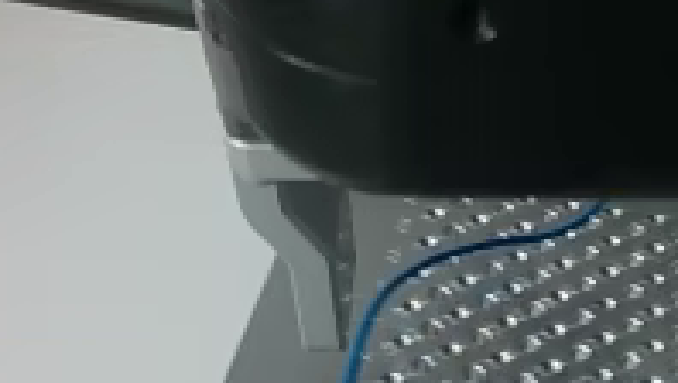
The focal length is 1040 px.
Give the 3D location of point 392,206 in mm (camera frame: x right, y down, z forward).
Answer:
(24, 7, 472)

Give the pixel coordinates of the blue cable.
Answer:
(357, 353)

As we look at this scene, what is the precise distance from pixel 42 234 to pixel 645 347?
4.031 ft

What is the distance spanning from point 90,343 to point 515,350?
1033 mm

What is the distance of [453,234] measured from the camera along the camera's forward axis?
459mm

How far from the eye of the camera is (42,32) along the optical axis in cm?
188.4

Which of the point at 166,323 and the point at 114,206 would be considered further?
the point at 114,206

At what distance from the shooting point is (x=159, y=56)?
183.3 cm

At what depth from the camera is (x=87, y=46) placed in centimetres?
185.4

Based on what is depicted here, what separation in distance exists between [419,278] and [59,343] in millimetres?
1008

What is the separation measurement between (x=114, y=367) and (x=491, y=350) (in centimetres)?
99.4

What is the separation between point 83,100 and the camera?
174.7 centimetres

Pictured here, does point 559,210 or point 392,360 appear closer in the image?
point 392,360

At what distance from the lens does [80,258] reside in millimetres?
1477

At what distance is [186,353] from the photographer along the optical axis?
1.35 metres

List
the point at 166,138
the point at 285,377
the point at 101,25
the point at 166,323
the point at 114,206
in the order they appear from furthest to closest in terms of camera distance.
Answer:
the point at 101,25 > the point at 166,138 > the point at 114,206 > the point at 166,323 > the point at 285,377

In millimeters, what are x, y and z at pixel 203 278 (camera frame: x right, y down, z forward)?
(-184, 121, 1453)

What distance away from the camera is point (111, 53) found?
1.84m
